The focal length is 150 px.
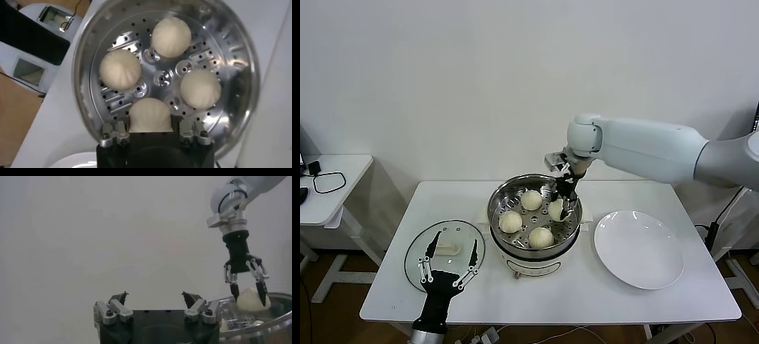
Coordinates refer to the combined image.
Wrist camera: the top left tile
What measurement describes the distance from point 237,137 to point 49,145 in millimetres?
457

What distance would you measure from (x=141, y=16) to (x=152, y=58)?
0.090 m

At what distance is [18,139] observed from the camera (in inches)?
43.94

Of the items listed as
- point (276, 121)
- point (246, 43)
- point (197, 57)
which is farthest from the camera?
point (276, 121)

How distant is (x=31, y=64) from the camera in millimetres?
972

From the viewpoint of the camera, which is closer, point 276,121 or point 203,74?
point 203,74

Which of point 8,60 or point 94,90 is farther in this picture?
point 8,60

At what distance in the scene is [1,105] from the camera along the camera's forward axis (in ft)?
3.691

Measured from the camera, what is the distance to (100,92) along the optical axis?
0.290 meters

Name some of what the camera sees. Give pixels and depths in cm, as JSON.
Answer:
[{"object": "perforated tray", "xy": [160, 79], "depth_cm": 30.0}]

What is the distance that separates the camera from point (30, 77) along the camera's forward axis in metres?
0.980

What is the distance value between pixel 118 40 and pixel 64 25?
0.951 metres

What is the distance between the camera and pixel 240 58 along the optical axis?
279 millimetres

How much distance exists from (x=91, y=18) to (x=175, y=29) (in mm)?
144

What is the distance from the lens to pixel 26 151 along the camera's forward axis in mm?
405

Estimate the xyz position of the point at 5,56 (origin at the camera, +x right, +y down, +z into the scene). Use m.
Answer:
(-0.866, -0.182, 0.909)

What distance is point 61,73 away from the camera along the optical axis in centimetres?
43.2

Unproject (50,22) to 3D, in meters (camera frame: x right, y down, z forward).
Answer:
(-0.672, -0.439, 1.029)
